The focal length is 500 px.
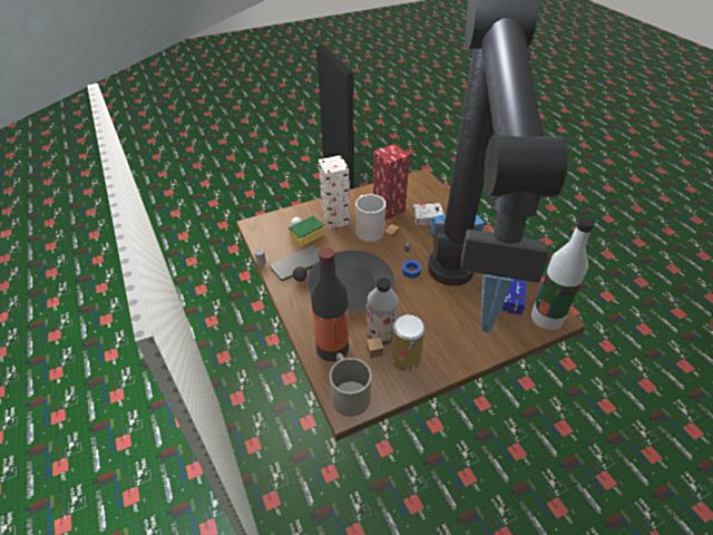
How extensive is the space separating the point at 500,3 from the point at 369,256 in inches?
27.40

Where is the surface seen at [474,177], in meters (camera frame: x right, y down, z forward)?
(0.251, -0.191, 1.065)

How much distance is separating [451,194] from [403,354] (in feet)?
1.23

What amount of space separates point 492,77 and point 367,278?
632mm

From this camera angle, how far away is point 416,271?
130.2 centimetres

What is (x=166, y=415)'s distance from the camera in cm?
199.2

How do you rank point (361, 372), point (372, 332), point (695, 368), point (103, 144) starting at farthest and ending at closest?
point (695, 368), point (372, 332), point (361, 372), point (103, 144)

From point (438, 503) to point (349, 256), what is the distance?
38.97 inches

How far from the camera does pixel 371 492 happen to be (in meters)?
1.77

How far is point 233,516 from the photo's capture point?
101.6 centimetres

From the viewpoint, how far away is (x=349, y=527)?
1691 millimetres

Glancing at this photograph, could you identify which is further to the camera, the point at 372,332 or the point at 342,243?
the point at 342,243

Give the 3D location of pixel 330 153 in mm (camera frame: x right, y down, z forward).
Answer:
(-150, -653, 2854)

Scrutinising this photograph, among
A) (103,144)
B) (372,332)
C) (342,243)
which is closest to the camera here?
(103,144)

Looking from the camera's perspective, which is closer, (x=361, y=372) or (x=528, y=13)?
(x=528, y=13)

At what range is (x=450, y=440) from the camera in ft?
6.26

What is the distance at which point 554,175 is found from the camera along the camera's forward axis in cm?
73.4

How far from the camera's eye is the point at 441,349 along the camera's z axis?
3.766ft

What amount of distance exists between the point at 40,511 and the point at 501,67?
6.566ft

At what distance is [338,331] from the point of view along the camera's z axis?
3.457 ft

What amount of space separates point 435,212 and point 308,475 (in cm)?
106.6

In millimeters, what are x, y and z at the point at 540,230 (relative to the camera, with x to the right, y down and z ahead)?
(1030, -208, 2787)
